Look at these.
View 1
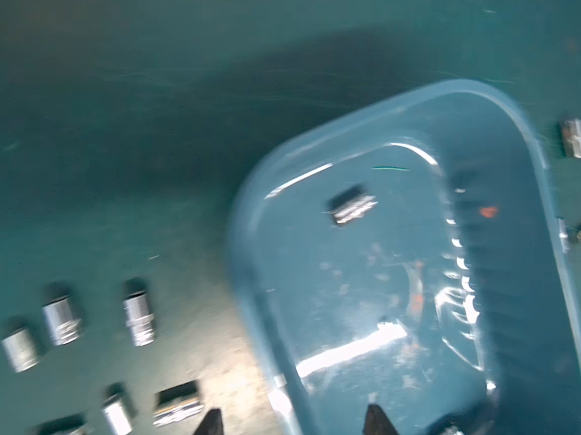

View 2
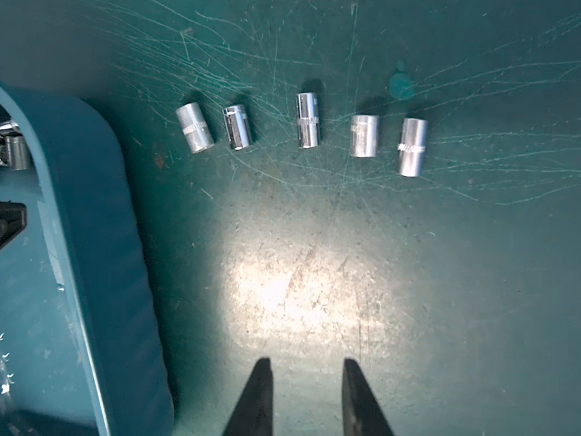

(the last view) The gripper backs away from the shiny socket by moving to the right.
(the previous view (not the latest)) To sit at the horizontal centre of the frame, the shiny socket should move right.
